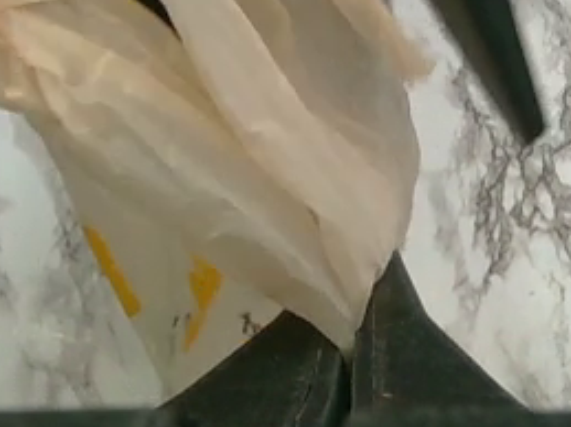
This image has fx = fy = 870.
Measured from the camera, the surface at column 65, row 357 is 18.9 inches away.
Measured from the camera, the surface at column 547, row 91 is 22.3 inches away.
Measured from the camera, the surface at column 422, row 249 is 20.0 inches away.
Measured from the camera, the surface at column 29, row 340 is 19.1 inches away.
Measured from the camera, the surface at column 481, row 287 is 19.4 inches away.
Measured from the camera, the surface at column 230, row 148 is 4.2 inches away.
